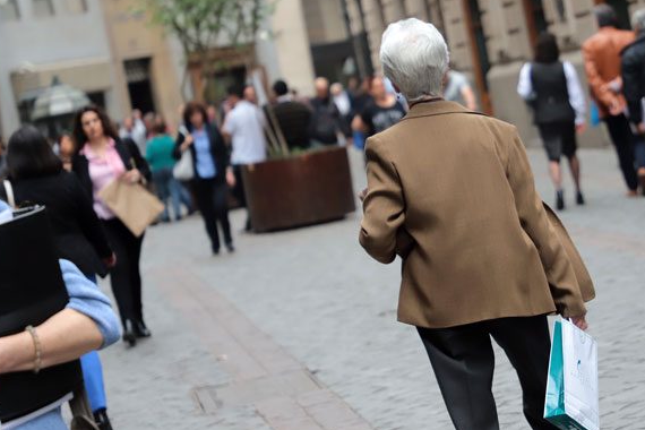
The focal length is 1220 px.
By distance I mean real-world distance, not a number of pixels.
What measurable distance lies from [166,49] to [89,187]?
2981cm

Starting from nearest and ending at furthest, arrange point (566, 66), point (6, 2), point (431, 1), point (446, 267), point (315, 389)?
point (446, 267) → point (315, 389) → point (566, 66) → point (431, 1) → point (6, 2)

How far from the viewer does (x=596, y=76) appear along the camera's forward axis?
40.9 feet

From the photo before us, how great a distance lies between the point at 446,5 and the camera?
83.3 ft

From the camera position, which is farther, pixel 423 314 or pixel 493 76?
pixel 493 76

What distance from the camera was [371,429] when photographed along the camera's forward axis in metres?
5.66

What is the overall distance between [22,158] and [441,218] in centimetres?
346

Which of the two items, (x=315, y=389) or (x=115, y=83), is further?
(x=115, y=83)

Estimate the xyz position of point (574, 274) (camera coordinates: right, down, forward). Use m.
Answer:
(0.76, 0.18, 3.70)

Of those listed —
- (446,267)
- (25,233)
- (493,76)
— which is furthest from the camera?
(493,76)

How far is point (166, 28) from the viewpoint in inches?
1413

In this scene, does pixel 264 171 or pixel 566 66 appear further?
pixel 264 171

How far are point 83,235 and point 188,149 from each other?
664cm

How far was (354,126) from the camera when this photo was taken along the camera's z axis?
13.7 m

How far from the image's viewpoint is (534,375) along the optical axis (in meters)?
3.69

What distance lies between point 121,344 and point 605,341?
3.99 meters

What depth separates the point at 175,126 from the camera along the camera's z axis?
38.1 m

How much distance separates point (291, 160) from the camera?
15424 mm

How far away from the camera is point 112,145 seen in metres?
9.20

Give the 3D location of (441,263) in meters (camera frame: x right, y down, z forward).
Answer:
(0.35, 0.14, 3.59)

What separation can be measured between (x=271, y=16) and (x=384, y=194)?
124ft

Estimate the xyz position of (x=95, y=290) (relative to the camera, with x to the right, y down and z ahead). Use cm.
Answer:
(-60, 20, 324)

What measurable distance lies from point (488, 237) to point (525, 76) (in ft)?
30.6
